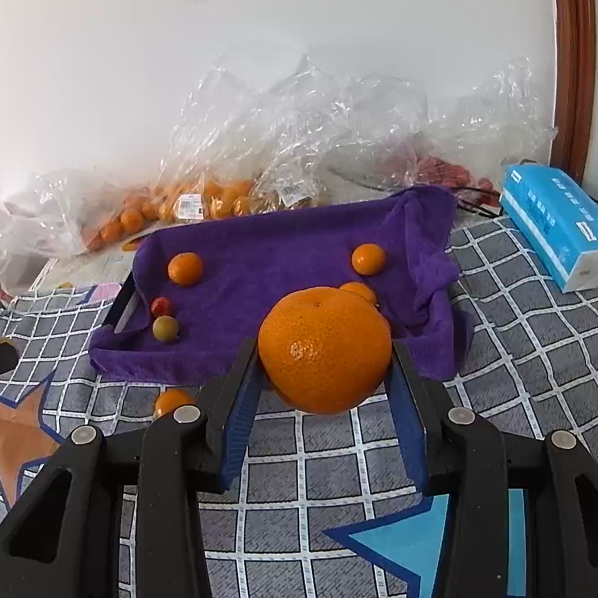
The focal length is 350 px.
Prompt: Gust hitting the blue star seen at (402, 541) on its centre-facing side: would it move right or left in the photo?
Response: Right.

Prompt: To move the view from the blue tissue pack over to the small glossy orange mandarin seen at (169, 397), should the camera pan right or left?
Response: Left.

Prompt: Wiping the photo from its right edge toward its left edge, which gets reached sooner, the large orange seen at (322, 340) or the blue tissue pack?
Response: The blue tissue pack.

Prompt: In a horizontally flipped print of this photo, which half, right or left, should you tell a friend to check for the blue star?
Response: Left.

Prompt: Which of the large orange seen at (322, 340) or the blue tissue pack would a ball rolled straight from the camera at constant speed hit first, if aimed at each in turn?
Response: The large orange.

